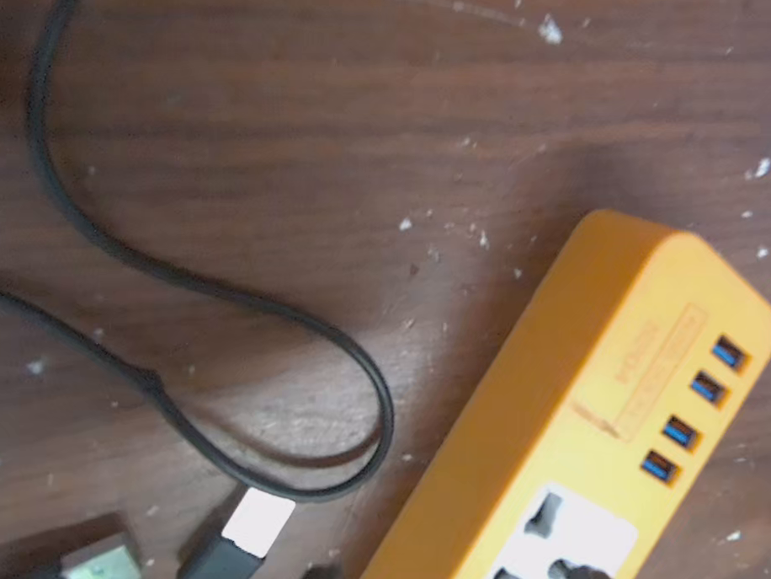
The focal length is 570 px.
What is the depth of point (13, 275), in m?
0.111
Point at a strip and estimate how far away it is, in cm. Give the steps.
Position in the image: (560, 375)
Edges: (447, 435), (647, 558)
Span in pixels = √((647 - 447)² + (558 - 435)²) = 235 px
Actual span ≈ 5.8 cm
Depth = focal length × actual span / span in pixels = 570 × 5.8 / 235 = 14.1 cm
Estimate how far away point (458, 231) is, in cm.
14.7
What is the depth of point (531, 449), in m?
0.129
